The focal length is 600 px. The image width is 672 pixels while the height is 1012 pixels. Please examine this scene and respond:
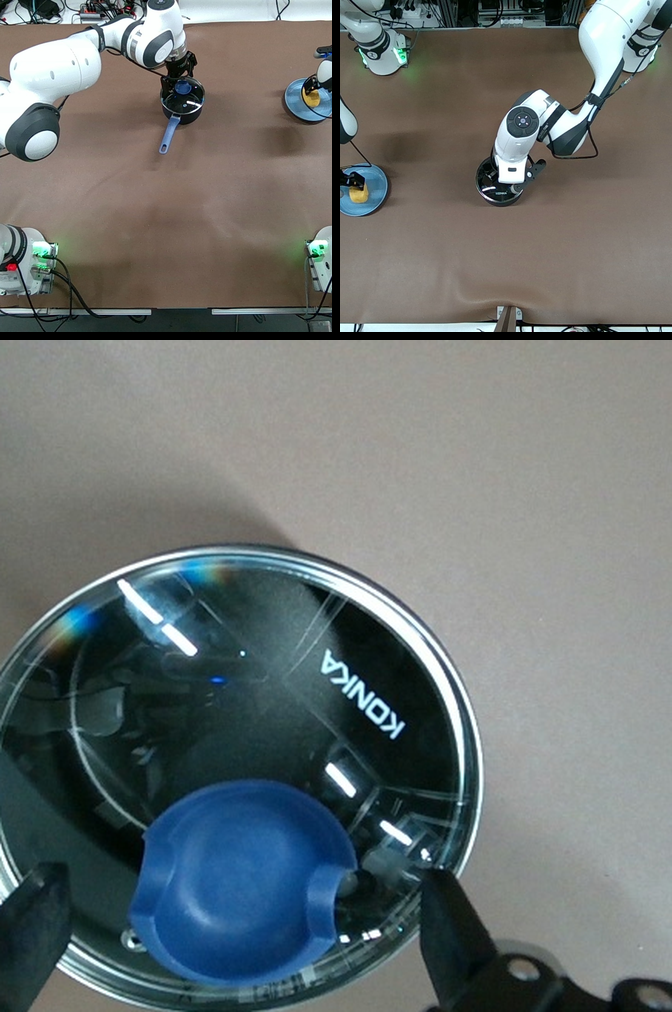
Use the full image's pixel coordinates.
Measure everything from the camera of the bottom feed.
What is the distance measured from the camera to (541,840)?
0.329 meters

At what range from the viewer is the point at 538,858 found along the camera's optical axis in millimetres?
333

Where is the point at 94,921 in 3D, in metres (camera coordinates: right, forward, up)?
(-0.090, 0.215, -0.092)

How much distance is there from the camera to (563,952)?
1.163 feet

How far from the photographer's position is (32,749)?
0.205 meters

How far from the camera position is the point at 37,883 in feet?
0.428

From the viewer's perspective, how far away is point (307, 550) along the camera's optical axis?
26.3 centimetres

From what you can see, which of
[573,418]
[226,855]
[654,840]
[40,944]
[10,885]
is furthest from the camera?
[654,840]

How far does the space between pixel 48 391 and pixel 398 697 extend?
0.182 metres

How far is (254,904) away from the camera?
0.157m

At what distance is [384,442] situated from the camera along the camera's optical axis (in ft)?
0.844

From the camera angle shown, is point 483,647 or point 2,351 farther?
point 483,647

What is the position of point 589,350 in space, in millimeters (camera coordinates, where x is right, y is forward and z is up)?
(108, 264, 139)

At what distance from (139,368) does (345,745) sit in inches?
6.68

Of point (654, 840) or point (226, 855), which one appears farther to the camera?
point (654, 840)

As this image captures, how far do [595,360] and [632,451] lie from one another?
0.142 ft

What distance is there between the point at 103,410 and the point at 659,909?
39.0 cm
